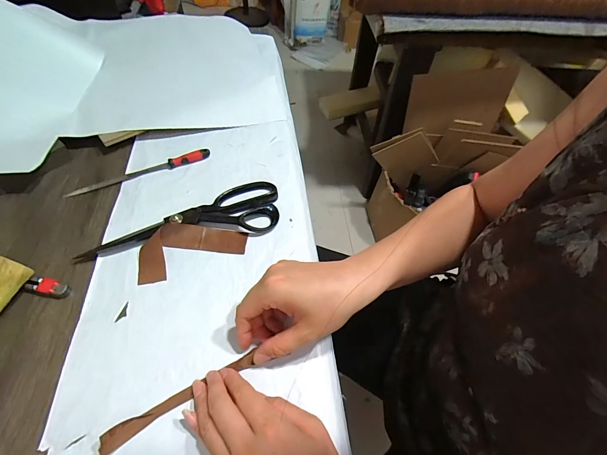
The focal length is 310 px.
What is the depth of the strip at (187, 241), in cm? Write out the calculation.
Opposite edges: (138, 272), (247, 235)
Physical size across the view ≈ 13.8 cm
Apparent size = √((247 − 138)² + (272 − 235)²) = 115 px
Depth = focal length × physical size / apparent size = 310 × 13.8 / 115 = 37.2 cm
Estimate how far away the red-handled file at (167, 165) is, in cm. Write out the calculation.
Opposite edges: (64, 196), (210, 150)
Physical size across the view ≈ 21.7 cm
Apparent size = √((210 − 64)² + (196 − 150)²) = 153 px
Depth = focal length × physical size / apparent size = 310 × 21.7 / 153 = 44.0 cm
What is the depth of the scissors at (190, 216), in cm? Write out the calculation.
Opposite edges: (77, 255), (276, 224)
Physical size across the view ≈ 25.9 cm
Apparent size = √((276 − 77)² + (255 − 224)²) = 201 px
Depth = focal length × physical size / apparent size = 310 × 25.9 / 201 = 39.9 cm
